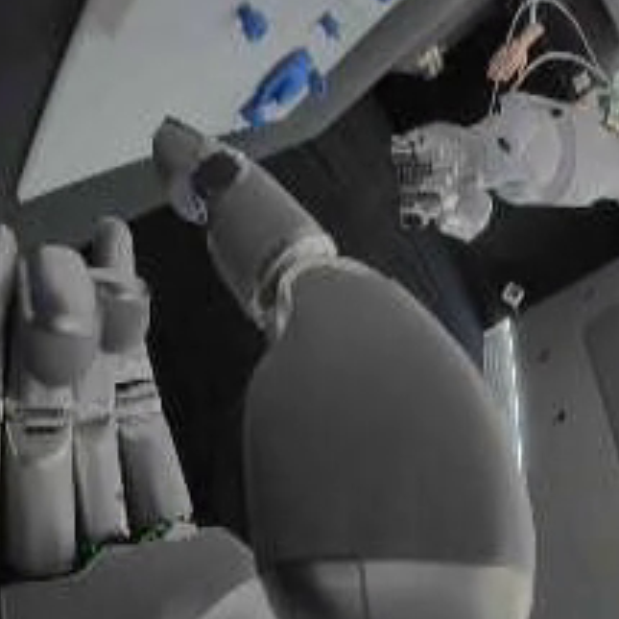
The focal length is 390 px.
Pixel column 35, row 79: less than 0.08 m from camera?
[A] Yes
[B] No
B
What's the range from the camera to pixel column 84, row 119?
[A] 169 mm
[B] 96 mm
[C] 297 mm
A
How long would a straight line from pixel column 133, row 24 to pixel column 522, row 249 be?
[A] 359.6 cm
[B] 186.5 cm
A
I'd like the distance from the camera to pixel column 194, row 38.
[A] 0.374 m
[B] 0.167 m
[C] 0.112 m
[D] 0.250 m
B
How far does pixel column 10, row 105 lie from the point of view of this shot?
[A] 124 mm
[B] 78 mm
A
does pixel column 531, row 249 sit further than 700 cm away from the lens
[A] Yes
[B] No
B
